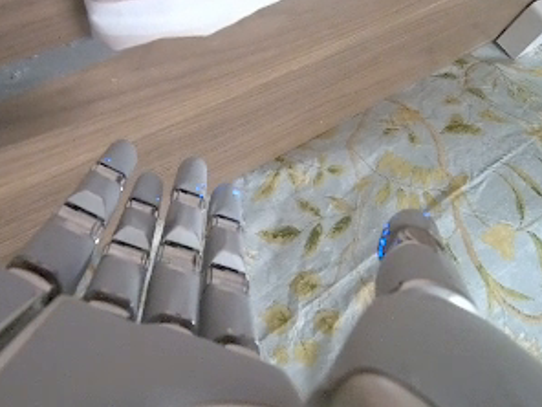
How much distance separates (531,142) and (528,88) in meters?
0.128

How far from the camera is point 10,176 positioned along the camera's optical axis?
0.238 meters

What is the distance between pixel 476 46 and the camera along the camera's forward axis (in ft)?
2.401

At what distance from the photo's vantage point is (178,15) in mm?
197

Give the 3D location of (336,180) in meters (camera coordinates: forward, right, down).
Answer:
(0.524, 0.076, -0.025)

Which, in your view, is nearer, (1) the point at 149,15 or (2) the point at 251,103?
(1) the point at 149,15

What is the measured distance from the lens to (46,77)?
0.664 ft

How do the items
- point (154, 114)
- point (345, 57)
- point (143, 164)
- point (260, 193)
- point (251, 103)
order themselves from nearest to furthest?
point (154, 114)
point (143, 164)
point (251, 103)
point (345, 57)
point (260, 193)

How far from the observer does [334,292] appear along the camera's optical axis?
0.460 meters

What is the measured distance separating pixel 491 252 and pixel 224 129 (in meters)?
0.342

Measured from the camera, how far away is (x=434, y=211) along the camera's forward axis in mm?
516

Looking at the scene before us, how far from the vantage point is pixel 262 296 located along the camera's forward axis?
1.474 ft

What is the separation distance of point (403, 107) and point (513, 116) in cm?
15.7

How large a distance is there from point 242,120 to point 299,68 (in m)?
0.065

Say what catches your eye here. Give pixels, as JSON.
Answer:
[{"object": "white band", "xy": [182, 11]}]

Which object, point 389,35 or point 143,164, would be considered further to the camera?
point 389,35

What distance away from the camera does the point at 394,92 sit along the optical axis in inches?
24.72

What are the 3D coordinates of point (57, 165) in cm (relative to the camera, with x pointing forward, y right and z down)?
(26.1, -14.6, -2.4)
